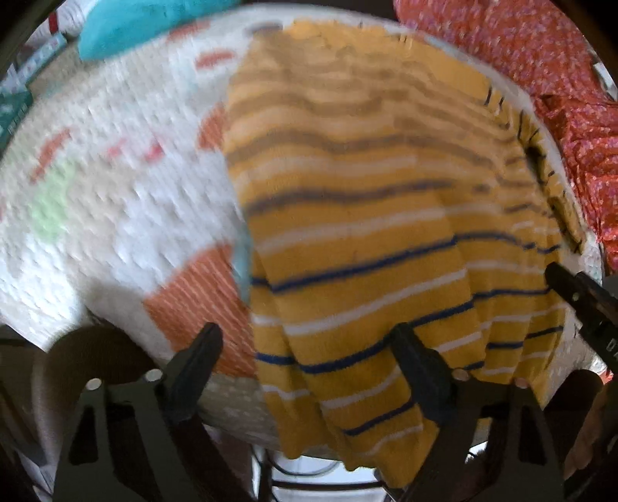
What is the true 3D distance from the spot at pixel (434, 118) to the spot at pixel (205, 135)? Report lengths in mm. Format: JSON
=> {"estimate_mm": 214}
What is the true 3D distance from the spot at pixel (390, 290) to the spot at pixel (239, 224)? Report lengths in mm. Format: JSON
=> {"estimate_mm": 97}
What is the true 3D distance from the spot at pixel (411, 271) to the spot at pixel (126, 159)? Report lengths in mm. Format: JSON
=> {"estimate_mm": 231}
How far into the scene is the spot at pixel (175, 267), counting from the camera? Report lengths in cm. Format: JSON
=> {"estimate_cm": 13.4}
